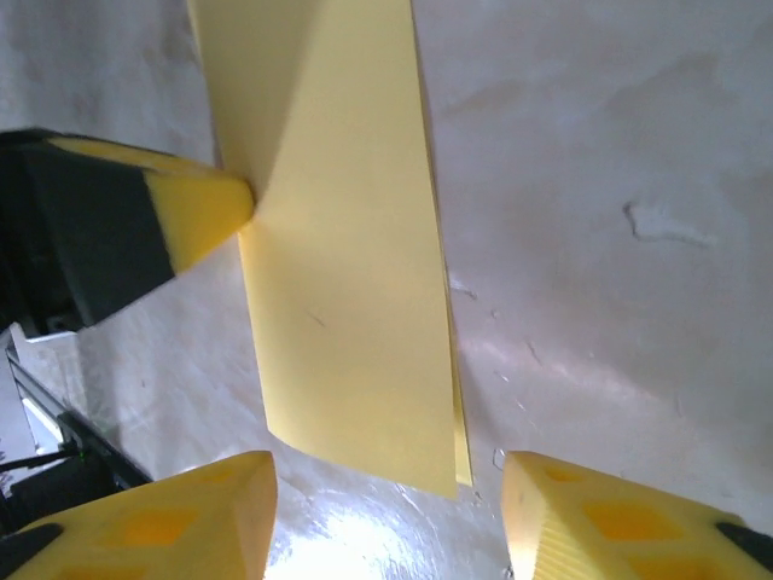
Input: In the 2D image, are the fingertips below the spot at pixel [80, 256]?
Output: yes
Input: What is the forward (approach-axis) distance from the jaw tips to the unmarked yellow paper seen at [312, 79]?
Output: approximately 9.2 cm
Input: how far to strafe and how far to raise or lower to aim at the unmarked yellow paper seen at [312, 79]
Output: 2.3 cm left, 6.9 cm up
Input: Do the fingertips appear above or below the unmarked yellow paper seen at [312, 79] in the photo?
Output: below
